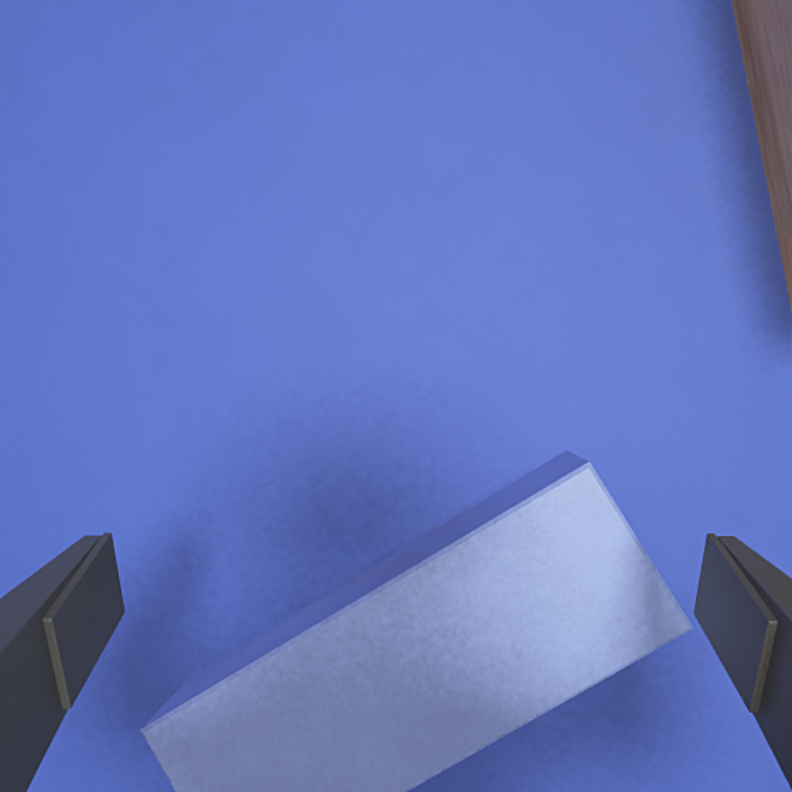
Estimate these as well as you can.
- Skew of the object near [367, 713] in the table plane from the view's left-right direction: 32 deg
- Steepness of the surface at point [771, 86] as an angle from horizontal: 90 deg
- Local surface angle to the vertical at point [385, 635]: 90 deg
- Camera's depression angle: 85 deg
